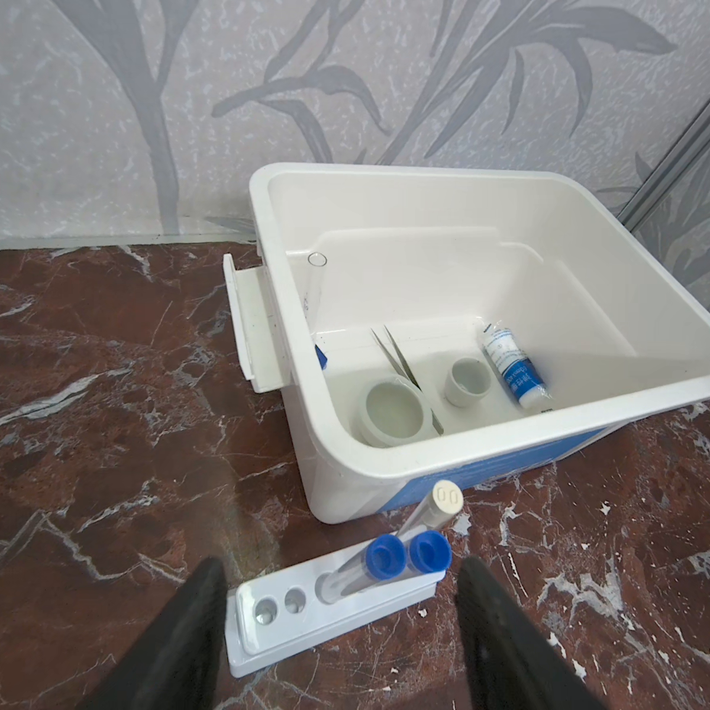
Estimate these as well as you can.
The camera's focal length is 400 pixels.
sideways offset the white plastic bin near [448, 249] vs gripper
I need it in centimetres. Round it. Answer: 11 centimetres right
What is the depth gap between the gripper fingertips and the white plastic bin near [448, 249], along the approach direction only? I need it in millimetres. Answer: 349 millimetres
